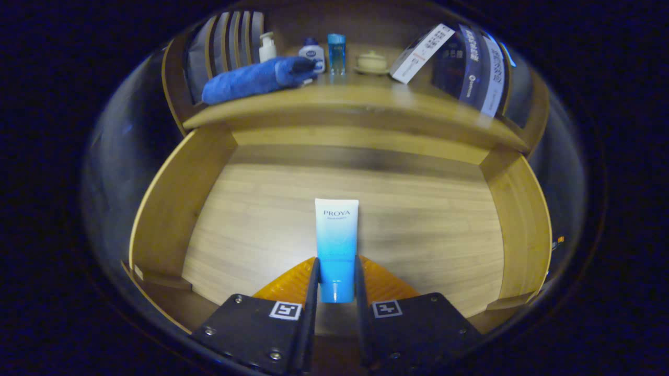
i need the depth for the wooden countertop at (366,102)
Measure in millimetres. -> Roughly 146 millimetres
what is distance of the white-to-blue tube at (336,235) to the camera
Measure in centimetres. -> Roughly 14.9 centimetres
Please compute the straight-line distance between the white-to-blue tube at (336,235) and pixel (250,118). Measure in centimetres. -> Roughly 24.5 centimetres
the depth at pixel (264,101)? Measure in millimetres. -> Roughly 160 millimetres
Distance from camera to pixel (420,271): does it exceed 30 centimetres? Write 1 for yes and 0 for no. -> 0
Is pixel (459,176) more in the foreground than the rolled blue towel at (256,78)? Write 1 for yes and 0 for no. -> 0
